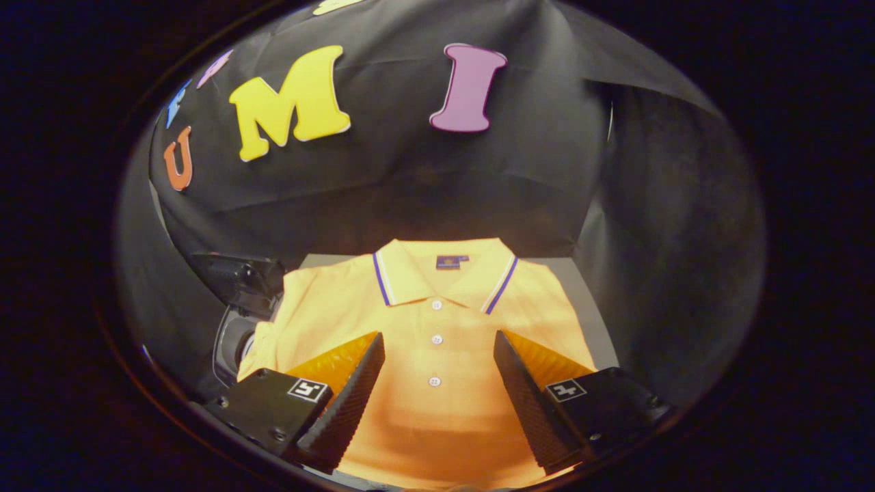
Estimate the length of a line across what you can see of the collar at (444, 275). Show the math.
True size ≈ 13.2 cm
Edges: (377, 277), (511, 275)
Apparent size = √((511 − 377)² + (277 − 275)²) = 134 px
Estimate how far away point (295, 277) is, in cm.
20.9
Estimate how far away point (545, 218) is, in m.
0.54
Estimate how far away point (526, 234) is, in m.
0.59
